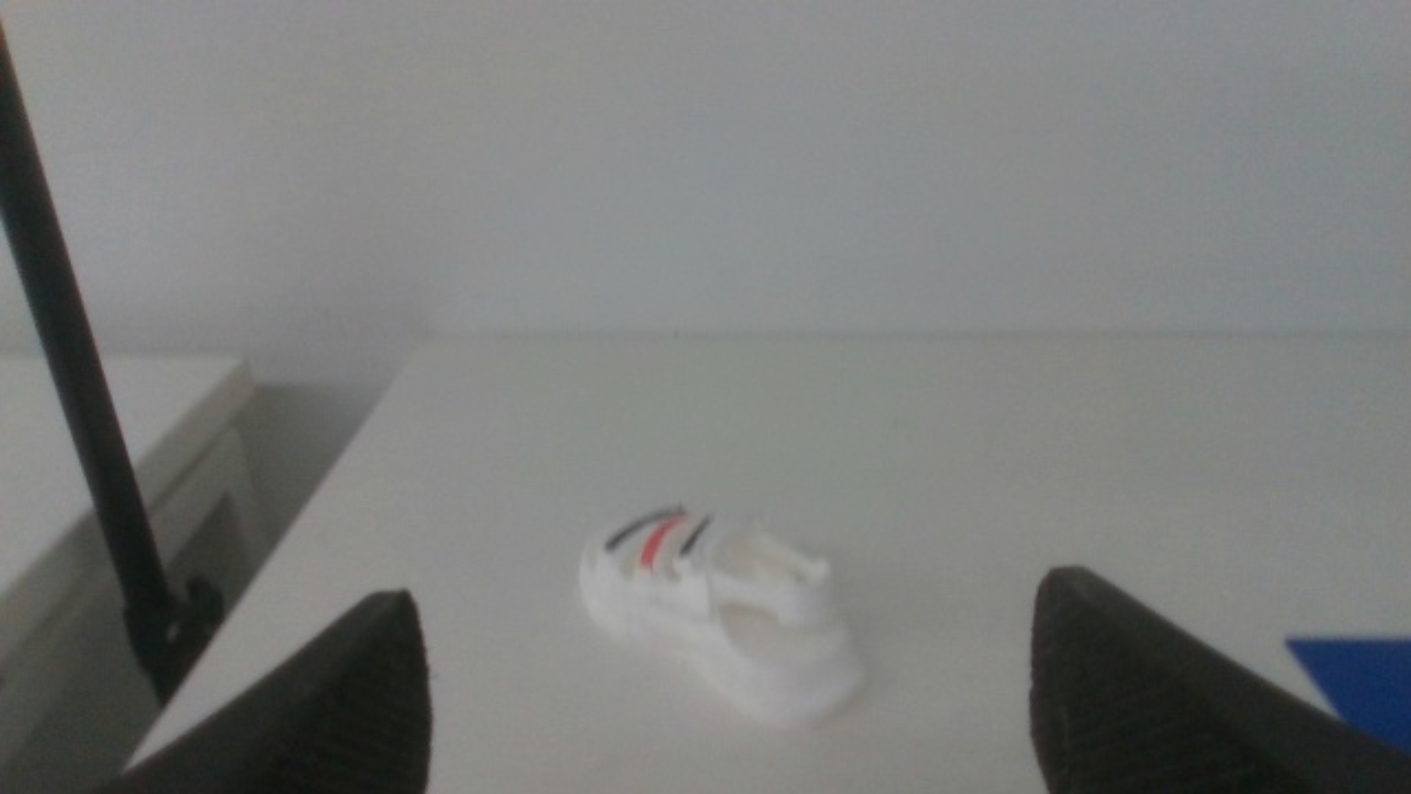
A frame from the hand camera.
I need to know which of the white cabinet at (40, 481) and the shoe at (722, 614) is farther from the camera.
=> The white cabinet.
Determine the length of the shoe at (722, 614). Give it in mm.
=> 109 mm.
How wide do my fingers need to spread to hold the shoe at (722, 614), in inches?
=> 2.2 in.
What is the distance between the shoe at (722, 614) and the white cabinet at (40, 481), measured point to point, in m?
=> 0.377 m.
